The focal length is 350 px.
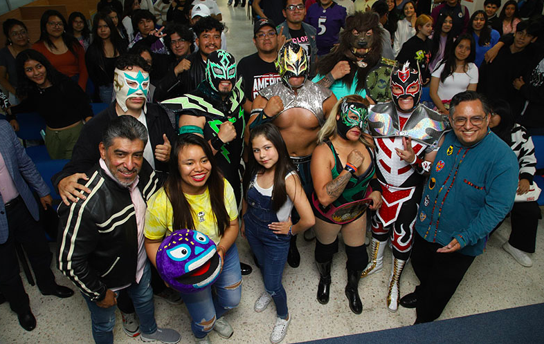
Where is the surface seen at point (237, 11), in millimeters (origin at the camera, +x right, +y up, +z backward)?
(-1458, 6714, -14688)

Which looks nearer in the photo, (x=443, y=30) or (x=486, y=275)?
(x=486, y=275)

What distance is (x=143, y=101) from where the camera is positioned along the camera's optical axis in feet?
7.92

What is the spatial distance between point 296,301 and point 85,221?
1.76 metres

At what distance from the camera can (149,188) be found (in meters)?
2.13

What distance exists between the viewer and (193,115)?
8.16 ft

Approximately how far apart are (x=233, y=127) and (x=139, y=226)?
891 mm

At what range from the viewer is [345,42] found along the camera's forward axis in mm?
3225

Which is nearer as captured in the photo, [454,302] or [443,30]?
[454,302]

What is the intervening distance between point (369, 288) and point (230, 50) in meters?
7.82

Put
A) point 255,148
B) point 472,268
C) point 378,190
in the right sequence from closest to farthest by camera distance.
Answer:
1. point 255,148
2. point 378,190
3. point 472,268

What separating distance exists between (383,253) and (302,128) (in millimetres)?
1474

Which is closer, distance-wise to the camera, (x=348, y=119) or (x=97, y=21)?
(x=348, y=119)

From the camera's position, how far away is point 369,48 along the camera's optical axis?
3.15 metres

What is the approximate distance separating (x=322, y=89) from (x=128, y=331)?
7.68ft

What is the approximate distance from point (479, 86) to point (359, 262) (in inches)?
119

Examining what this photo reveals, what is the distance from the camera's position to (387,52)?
3.82m

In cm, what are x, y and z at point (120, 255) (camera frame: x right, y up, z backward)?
(-85, -47, -197)

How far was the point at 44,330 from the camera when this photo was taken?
2617 mm

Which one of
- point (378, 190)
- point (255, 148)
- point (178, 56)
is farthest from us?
point (178, 56)

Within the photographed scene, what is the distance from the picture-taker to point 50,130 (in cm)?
343

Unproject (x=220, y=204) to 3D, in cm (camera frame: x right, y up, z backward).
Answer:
(-31, -20, -211)

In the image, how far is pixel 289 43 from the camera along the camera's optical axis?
8.89 ft
